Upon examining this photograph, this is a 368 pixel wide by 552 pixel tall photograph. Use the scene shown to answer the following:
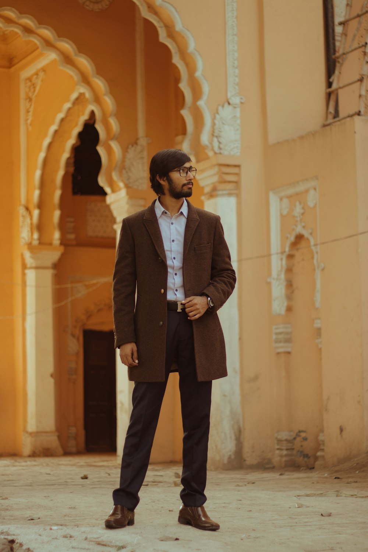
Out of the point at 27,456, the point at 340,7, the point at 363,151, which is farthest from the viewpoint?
the point at 27,456

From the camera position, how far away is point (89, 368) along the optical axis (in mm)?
14969

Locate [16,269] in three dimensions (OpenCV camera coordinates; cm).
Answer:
(-271, -10, 1422)

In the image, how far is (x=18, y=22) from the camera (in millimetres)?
9898

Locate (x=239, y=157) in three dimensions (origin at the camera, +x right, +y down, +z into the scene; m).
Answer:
(0.55, -1.19, 8.80)

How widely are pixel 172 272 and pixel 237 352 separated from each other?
15.9ft

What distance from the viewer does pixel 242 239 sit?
28.9 ft

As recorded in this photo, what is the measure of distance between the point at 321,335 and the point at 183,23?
3.31m

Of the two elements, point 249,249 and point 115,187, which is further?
point 115,187

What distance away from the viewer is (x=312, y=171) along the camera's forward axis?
8.30 metres

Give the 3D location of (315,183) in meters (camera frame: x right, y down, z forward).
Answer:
(1.24, -0.87, 8.29)

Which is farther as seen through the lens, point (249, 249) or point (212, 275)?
point (249, 249)

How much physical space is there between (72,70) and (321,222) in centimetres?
380

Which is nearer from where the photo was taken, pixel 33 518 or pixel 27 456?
pixel 33 518

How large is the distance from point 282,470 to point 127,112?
4.59 meters

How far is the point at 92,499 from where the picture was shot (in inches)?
223

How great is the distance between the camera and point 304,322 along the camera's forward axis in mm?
8555

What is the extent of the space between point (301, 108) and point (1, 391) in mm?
7327

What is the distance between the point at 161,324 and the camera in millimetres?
3777

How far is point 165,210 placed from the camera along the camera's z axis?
13.0 ft

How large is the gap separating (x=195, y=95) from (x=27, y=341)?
633 cm

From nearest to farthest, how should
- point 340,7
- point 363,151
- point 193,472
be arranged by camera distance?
point 193,472, point 363,151, point 340,7

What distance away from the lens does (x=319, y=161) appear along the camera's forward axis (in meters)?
8.17
